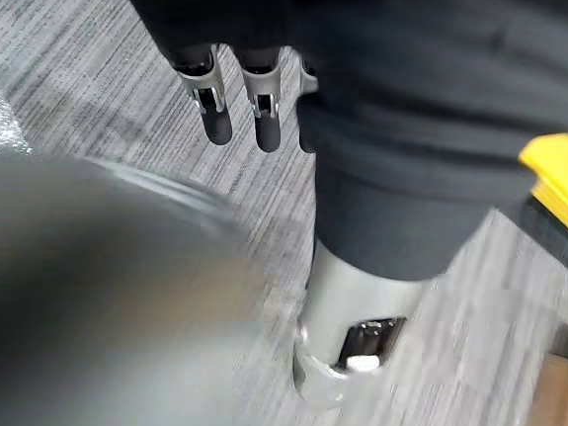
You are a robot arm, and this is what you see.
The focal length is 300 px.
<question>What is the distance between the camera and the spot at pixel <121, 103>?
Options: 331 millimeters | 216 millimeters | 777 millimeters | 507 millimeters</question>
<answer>507 millimeters</answer>
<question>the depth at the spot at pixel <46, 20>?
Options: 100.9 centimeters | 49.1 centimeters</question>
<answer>49.1 centimeters</answer>
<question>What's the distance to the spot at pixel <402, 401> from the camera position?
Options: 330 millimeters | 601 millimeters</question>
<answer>601 millimeters</answer>
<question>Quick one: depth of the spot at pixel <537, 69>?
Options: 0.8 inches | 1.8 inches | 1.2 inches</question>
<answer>1.8 inches</answer>
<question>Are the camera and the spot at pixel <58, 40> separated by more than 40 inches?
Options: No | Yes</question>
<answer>No</answer>
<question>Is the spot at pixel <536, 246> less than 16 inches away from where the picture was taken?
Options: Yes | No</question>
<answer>No</answer>
